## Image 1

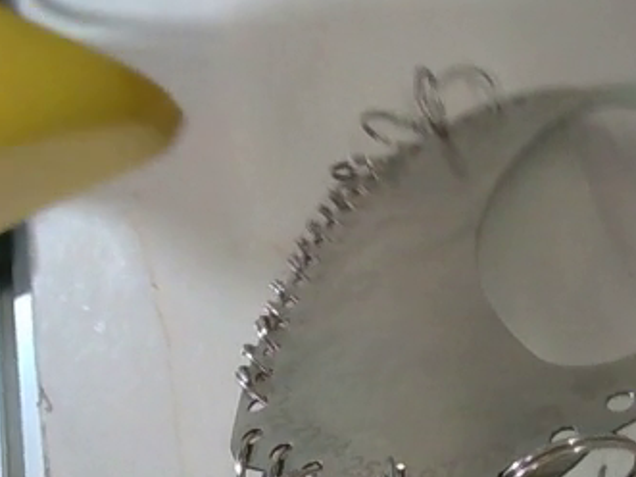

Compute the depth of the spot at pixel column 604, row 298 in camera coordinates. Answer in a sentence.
I'd say 20.8cm.
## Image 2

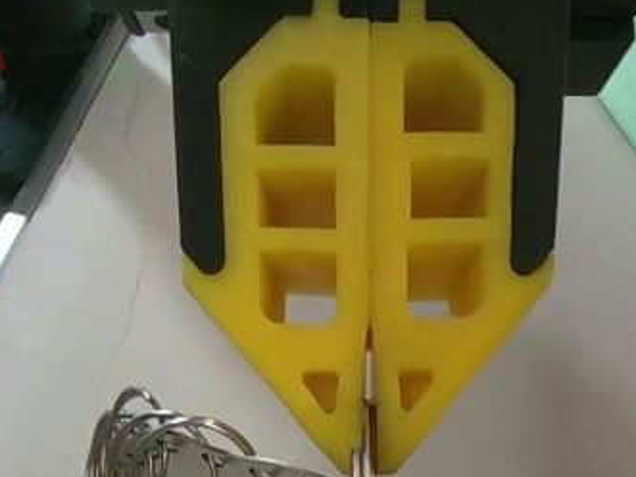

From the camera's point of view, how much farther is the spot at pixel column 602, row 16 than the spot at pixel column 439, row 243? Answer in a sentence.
The spot at pixel column 602, row 16 is 3.6cm farther back.
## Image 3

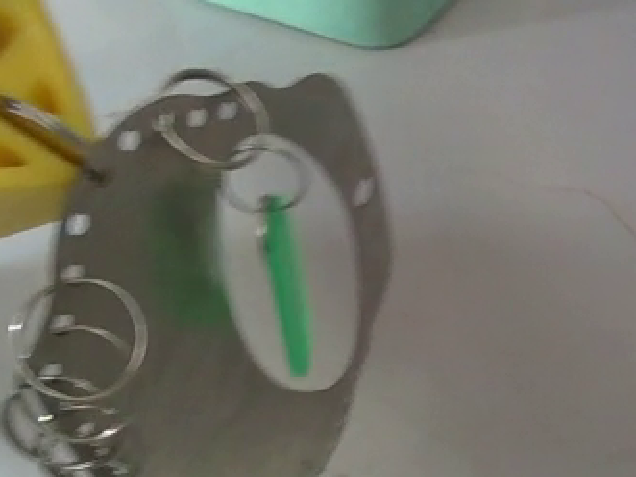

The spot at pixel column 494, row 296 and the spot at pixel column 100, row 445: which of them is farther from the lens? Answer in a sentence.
The spot at pixel column 494, row 296 is further away.
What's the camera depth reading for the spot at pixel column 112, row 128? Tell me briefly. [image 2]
Roughly 38.8cm from the viewpoint.
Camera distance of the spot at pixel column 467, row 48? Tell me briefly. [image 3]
Estimated at 49.4cm.
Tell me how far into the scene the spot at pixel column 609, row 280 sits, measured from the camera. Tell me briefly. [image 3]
About 36.6cm.
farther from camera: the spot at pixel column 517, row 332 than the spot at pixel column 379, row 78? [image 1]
Nope
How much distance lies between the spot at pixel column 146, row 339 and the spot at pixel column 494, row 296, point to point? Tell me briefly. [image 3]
approx 24.7cm
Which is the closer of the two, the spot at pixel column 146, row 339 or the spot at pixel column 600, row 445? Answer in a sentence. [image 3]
The spot at pixel column 146, row 339 is the nearer one.
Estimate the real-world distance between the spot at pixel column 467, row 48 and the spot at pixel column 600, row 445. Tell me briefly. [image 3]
Approximately 28.1cm.
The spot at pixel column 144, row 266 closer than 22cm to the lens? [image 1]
Nope
